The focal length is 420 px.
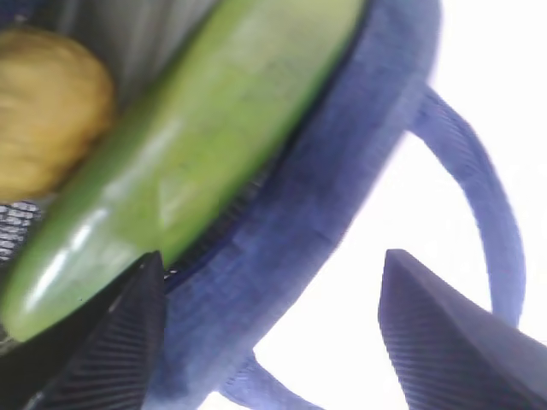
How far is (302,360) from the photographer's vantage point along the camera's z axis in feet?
0.76

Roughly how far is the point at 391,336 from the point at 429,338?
0.076ft

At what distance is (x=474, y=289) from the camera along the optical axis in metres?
0.20

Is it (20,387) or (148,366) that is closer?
(20,387)

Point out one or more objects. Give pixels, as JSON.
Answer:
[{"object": "cucumber", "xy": [197, 145]}, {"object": "pear", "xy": [48, 107]}]

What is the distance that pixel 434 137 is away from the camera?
20.7 cm

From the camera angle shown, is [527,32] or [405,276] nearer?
[405,276]

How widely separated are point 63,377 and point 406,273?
0.07 meters

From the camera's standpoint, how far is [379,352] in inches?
8.42

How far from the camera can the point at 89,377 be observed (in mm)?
73

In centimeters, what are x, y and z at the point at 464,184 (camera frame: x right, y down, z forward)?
(9.0, -0.3, 20.0)

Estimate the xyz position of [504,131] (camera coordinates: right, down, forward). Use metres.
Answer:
(0.105, -0.027, 0.194)

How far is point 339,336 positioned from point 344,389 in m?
0.03

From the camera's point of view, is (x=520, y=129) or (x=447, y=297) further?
(x=520, y=129)

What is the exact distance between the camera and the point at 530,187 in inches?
7.42

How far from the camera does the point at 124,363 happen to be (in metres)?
0.09

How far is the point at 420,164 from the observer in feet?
0.69

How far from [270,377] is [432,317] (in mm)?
174
